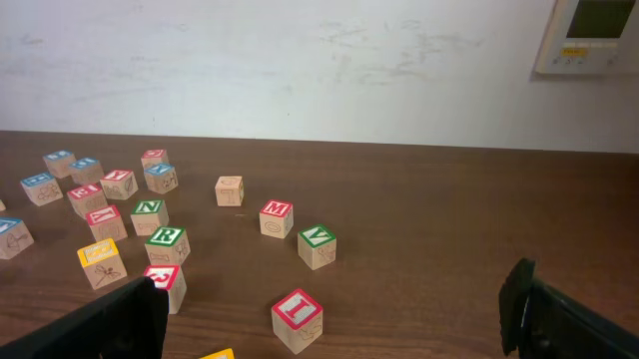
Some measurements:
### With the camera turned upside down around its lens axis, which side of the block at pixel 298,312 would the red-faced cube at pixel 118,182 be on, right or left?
right

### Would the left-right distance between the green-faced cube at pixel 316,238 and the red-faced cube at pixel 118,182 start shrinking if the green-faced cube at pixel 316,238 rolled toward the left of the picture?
yes

